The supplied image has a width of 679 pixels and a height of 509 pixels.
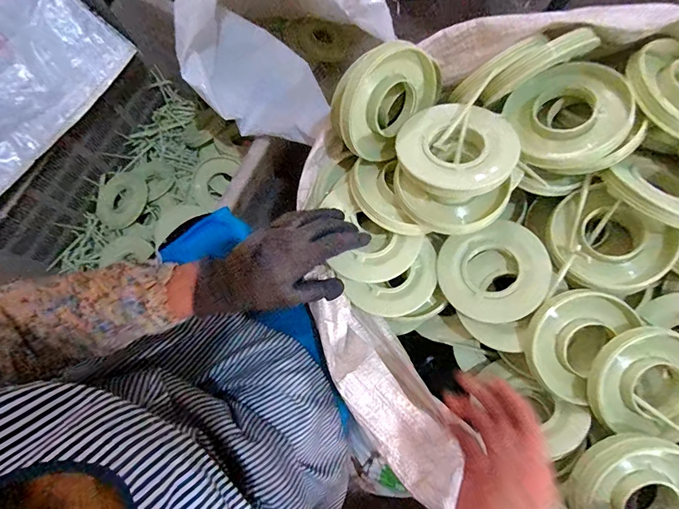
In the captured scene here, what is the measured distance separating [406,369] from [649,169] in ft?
1.244

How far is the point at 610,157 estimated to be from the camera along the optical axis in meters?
0.424

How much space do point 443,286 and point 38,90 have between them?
2.648ft

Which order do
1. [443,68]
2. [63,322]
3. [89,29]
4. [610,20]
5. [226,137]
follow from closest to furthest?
[63,322], [610,20], [443,68], [89,29], [226,137]

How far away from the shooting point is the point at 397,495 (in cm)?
77.6

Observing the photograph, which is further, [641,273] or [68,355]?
[641,273]

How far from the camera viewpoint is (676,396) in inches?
16.97

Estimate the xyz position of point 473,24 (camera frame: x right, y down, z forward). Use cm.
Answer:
(15.9, -27.4, 45.9)

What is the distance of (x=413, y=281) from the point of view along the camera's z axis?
49.4cm

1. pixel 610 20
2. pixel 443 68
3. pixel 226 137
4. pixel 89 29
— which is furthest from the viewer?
pixel 226 137

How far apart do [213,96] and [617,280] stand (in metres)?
0.670

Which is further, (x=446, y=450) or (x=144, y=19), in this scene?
(x=144, y=19)

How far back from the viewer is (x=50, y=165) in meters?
0.765

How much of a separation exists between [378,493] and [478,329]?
0.507 metres

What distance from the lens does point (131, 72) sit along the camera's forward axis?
87.4 centimetres

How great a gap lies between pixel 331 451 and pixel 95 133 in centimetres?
79.7

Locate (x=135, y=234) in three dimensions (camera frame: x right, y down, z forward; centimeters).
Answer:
(-46.4, -4.5, 87.5)

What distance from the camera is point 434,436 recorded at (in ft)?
1.414

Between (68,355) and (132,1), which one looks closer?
(68,355)

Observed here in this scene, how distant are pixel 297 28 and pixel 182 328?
829 millimetres

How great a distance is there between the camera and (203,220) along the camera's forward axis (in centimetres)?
49.6

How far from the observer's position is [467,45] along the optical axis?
18.76 inches

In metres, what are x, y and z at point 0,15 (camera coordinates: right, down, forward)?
(-0.610, -0.431, 0.692)
